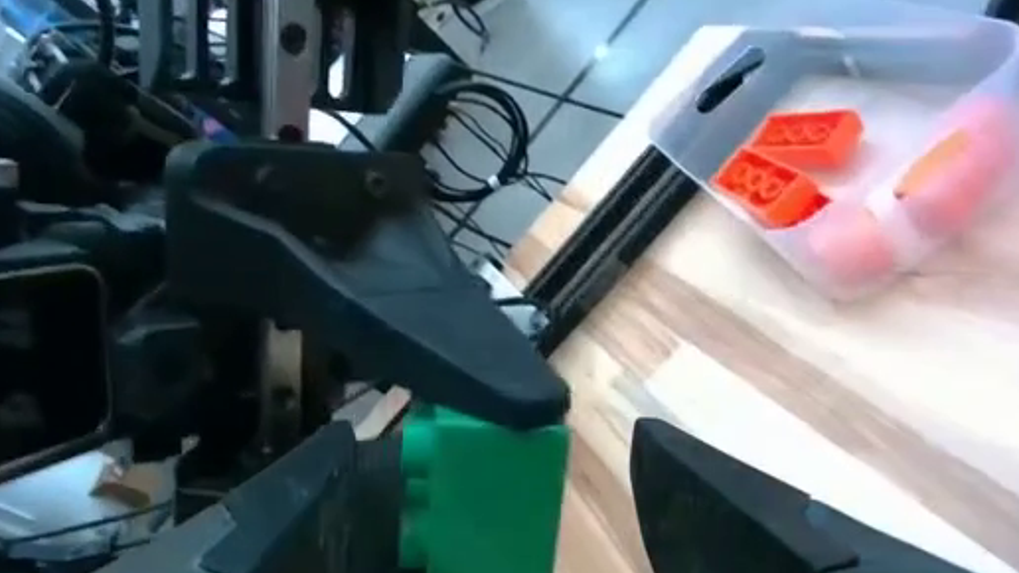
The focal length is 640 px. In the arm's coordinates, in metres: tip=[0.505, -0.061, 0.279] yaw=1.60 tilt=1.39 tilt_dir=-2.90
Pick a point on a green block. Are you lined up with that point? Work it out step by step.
Green block: pixel (486, 469)
Spot straight below the gripper: (489, 452)
Offset right in the picture: about 0.006 m
Offset up in the picture: about -0.012 m
Picture right, in the arm's axes = (cos(yaw), sin(yaw)) = (cos(1.60), sin(1.60)) = (-0.029, 1.000)
Picture up, in the arm's axes = (-sin(yaw), cos(yaw)) = (-1.000, -0.029)
Move = offset right * picture right + offset up * picture up = 0.006 * (-0.029, 1.000) + (-0.012) * (-1.000, -0.029) = (0.012, 0.006) m
Target = tip + move = (0.505, -0.061) + (0.012, 0.006) = (0.517, -0.055) m
Length of the move = sqrt(0.012^2 + 0.006^2) = 0.013 m
Lined up (within 0.02 m)? 0.013 < 0.02, so yes
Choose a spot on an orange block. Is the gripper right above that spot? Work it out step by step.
Orange block: pixel (771, 188)
Spot straight below the gripper: (489, 452)
Offset right in the picture: about 0.080 m
Offset up in the picture: about 0.315 m
Picture right, in the arm's axes = (cos(yaw), sin(yaw)) = (cos(1.60), sin(1.60)) = (-0.029, 1.000)
Picture up, in the arm's axes = (-sin(yaw), cos(yaw)) = (-1.000, -0.029)
Move = offset right * picture right + offset up * picture up = 0.080 * (-0.029, 1.000) + 0.315 * (-1.000, -0.029) = (-0.317, 0.071) m
Target = tip + move = (0.505, -0.061) + (-0.317, 0.071) = (0.188, 0.010) m
Length of the move = sqrt((-0.317)^2 + 0.071^2) = 0.325 m
Lined up (within 0.02 m)? 0.325 >= 0.02, so no
